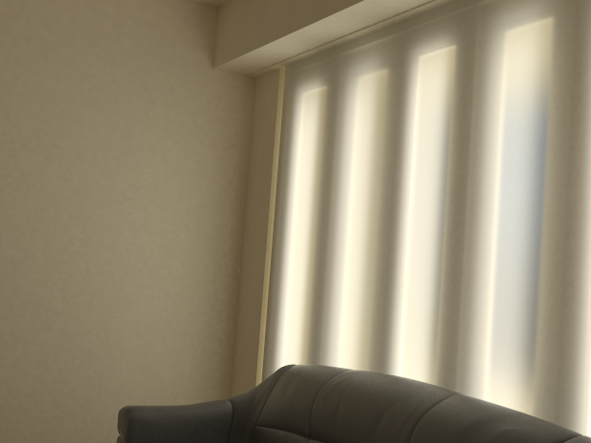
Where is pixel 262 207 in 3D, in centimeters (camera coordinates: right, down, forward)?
(-20, -9, 525)

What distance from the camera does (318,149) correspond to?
4.68 meters

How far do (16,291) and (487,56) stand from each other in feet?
9.46

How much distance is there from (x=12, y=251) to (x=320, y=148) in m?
1.82

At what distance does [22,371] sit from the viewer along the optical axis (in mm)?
4767

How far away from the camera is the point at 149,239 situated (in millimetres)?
5152

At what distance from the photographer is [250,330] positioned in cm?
523

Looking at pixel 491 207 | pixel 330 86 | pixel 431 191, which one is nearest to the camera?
pixel 491 207

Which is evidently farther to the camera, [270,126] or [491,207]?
[270,126]

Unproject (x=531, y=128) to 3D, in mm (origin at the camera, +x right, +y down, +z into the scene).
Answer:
(913, -362, 3263)

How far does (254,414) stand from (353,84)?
1.77 metres

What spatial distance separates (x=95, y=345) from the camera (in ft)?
16.3

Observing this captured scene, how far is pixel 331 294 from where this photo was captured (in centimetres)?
441

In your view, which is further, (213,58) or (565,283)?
(213,58)

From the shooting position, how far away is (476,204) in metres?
3.50

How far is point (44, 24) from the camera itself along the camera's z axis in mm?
4880

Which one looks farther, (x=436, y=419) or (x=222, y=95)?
(x=222, y=95)

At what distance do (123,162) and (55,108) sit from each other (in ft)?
1.64

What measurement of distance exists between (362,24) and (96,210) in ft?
6.32

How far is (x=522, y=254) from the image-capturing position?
324 cm

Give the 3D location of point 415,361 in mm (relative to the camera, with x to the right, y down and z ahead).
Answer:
(531, 622, 3748)

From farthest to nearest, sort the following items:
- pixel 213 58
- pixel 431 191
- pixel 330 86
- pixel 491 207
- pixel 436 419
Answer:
pixel 213 58 → pixel 330 86 → pixel 431 191 → pixel 491 207 → pixel 436 419

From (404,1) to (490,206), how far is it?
1083 millimetres
